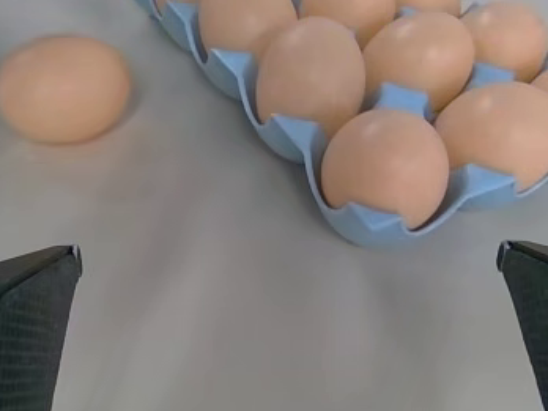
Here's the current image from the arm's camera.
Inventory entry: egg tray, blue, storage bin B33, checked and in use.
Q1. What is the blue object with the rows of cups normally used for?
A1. It is used to hold eggs and keep them from rolling or breaking.

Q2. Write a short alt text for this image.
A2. Brown eggs in a blue tray, one outside

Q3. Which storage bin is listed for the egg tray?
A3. Bin B33

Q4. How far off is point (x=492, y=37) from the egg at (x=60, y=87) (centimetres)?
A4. Approximately 17.2 centimetres.

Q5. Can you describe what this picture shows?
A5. A blue tray of brown eggs sits on a smooth grey surface with a single egg lying to its left, and dark gripper fingers show at both sides.

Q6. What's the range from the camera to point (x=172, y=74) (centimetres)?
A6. I'd say 30.1 centimetres.

